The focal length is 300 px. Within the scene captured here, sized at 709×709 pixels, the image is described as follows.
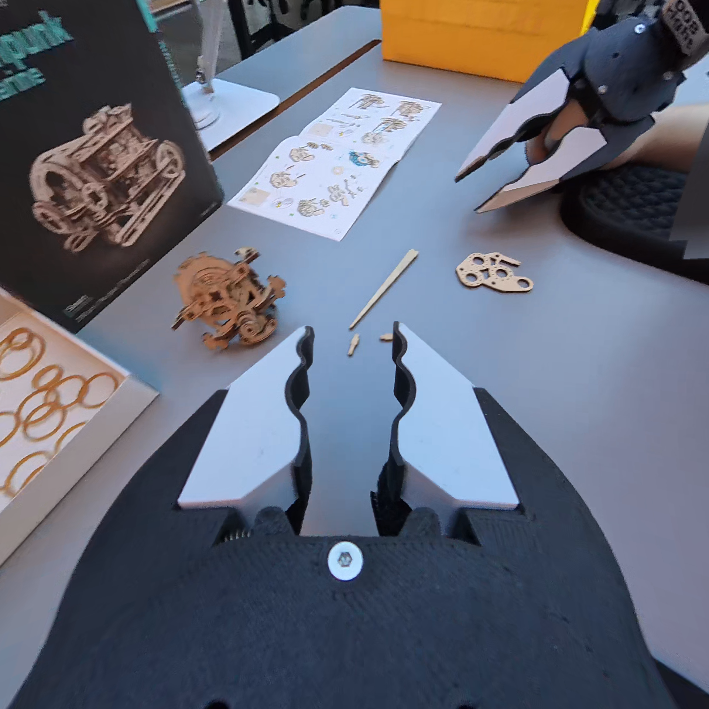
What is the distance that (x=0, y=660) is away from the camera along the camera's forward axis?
15.0 centimetres

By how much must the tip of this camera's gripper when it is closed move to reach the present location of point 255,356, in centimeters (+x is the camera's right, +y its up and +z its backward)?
(-7.6, -1.6, -7.9)

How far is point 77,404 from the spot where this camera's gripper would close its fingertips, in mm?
215

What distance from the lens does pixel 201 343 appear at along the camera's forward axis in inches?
9.39

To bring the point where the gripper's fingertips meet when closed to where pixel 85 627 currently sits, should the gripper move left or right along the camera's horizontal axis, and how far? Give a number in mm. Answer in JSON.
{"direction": "left", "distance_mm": 41}

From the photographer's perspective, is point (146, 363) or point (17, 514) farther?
point (146, 363)

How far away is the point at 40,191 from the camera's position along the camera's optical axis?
0.192 metres

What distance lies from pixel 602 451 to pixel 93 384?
1.170 ft

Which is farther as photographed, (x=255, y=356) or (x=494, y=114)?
(x=494, y=114)

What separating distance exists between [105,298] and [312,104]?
1.282 feet

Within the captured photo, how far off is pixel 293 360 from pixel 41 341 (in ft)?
0.882

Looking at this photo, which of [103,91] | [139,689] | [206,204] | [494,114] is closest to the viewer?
[139,689]

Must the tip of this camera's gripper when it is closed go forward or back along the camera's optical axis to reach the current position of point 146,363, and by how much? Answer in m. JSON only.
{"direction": "forward", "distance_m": 0.079}

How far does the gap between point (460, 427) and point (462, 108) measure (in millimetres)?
506

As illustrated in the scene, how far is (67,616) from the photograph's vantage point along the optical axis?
4.7 centimetres

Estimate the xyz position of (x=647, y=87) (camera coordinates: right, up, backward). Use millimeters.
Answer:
(221, 201, -224)

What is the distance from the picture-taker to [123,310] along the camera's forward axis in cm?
25.7

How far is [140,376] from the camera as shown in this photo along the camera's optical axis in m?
0.226

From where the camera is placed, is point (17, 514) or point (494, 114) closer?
point (17, 514)

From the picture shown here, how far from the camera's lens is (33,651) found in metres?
0.151

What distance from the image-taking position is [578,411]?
0.203 m

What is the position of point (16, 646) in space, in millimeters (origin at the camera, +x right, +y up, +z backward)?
(-173, -149, -152)

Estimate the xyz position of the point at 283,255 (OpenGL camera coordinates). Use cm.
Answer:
(-6.8, 9.5, -28.5)

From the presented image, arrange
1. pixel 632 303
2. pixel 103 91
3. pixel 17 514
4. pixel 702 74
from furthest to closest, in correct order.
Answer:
pixel 702 74 → pixel 632 303 → pixel 103 91 → pixel 17 514

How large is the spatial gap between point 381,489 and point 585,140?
0.312 meters

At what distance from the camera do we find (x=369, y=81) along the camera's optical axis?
46.2 centimetres

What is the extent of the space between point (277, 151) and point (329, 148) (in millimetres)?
62
